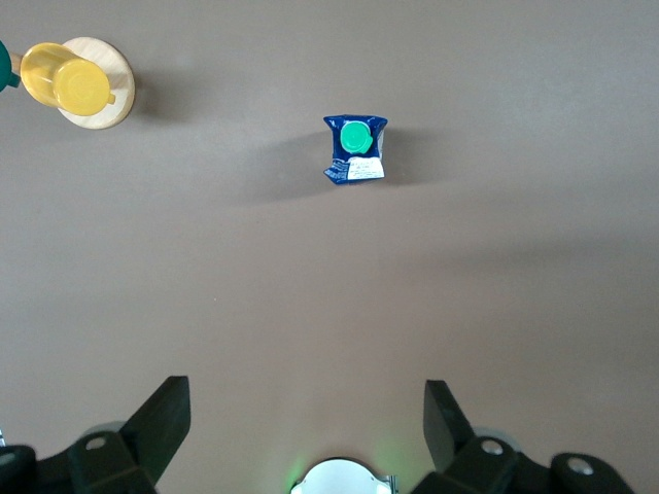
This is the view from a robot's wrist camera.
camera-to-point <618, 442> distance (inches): 27
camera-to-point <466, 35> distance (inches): 22
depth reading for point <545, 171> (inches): 23
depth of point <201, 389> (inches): 28
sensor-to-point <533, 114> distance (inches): 23
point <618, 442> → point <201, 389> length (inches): 29
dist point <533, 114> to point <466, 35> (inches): 6
